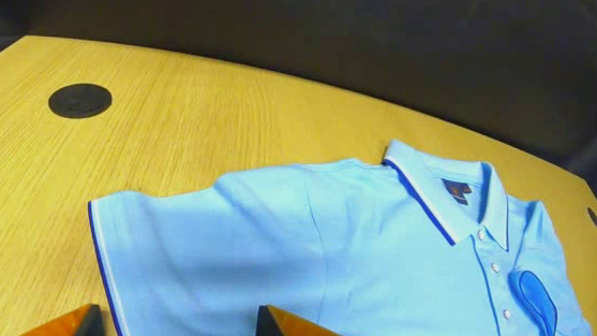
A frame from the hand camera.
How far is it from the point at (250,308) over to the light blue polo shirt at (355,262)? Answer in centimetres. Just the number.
6.9
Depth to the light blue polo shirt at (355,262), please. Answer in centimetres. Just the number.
18.7
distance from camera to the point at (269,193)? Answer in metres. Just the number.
0.196
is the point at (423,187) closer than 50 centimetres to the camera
Yes.
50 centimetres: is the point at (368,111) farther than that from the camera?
No.
